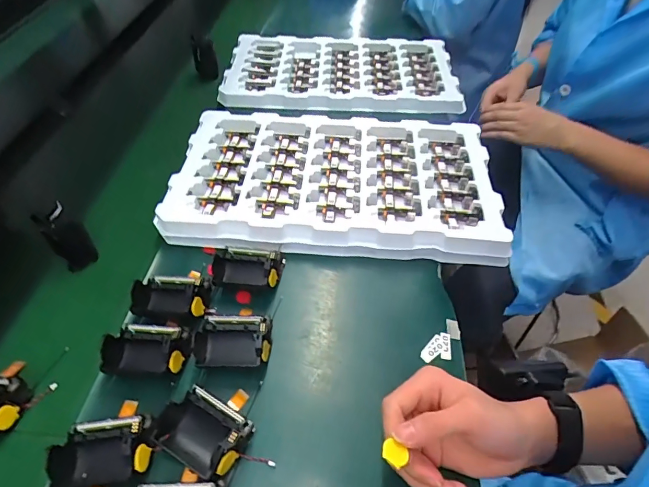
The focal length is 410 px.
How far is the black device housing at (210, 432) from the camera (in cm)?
35.2
